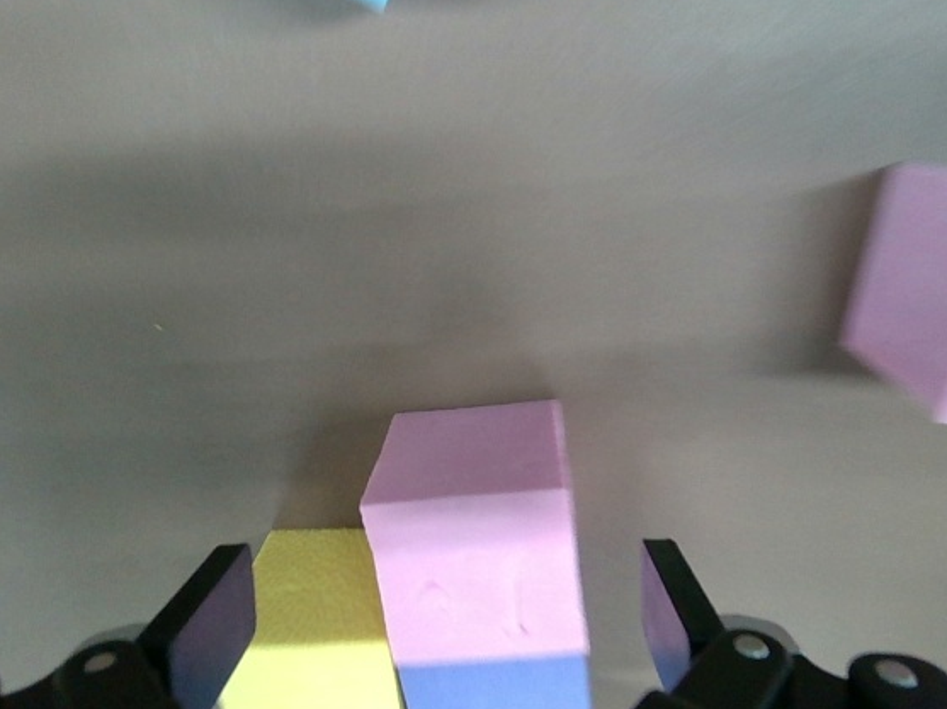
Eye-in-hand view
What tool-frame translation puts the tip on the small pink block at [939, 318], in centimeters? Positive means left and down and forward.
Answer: (-13.3, -5.6, 2.0)
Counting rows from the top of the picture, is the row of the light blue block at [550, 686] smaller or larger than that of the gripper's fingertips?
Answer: larger
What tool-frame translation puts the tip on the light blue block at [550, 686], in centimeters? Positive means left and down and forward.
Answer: (-3.0, 6.4, 3.8)
